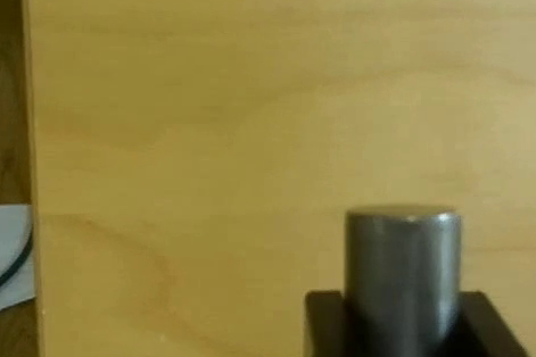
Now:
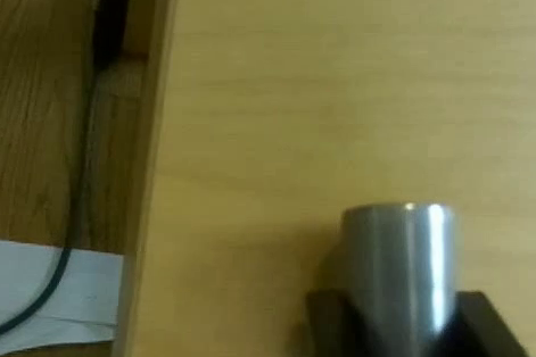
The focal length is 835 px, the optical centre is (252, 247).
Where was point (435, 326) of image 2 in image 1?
moved
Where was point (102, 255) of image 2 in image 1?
hidden
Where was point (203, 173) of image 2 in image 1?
out of view
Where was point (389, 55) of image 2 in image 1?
out of view
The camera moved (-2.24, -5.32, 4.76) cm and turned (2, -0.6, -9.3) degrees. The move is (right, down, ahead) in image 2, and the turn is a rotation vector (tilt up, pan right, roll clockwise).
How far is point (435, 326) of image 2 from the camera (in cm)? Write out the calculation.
In image 1: it moved, so can't triangulate
Depth by eye ≈ 15.1 cm
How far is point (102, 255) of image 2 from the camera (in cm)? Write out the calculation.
In image 1: hidden, so can't triangulate
Depth by eye ≈ 88.1 cm
